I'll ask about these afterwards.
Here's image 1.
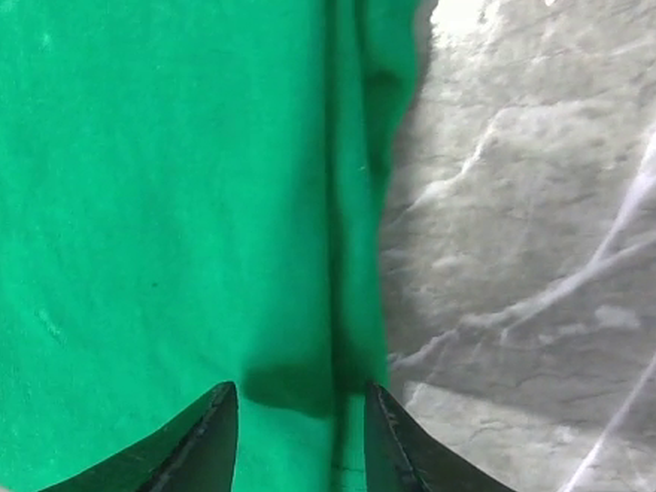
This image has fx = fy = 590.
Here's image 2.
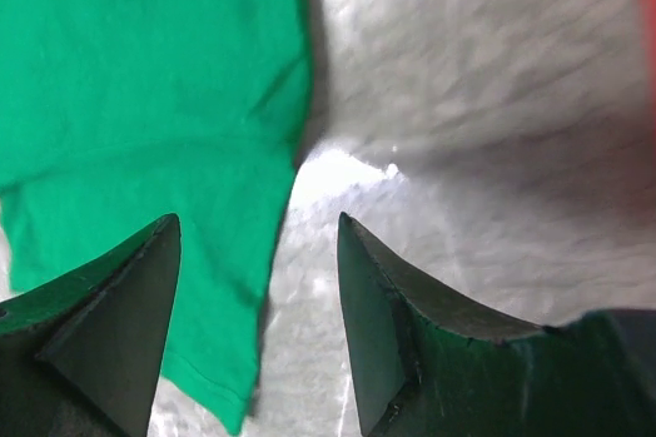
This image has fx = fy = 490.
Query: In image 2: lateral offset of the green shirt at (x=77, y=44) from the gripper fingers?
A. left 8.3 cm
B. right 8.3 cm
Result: A. left 8.3 cm
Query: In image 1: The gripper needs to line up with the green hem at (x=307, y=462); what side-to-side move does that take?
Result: Right 0.2 cm.
